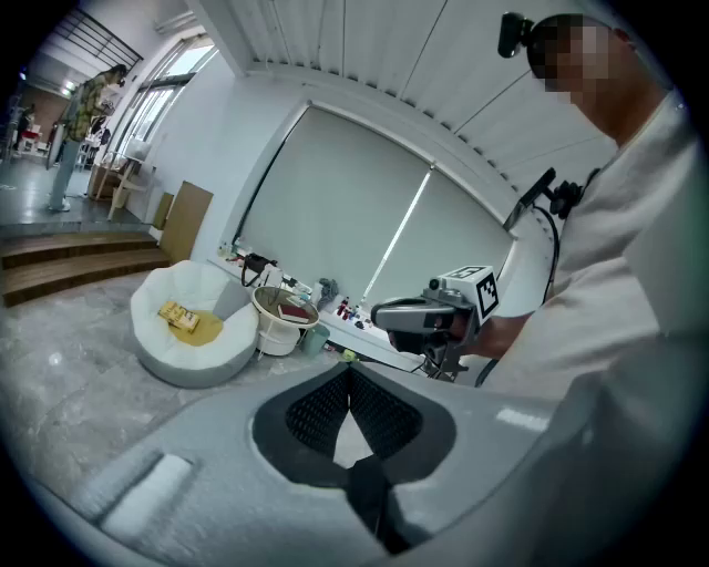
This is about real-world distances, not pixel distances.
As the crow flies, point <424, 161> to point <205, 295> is 2.64 metres.
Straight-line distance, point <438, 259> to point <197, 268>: 2.45 metres.
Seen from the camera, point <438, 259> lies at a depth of 1.93 metres.
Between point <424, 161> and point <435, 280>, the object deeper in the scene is point <424, 161>.
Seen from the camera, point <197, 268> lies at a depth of 1.04 metres.
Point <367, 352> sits 1.91 metres from the camera.
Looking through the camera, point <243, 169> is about 1.43 metres away.
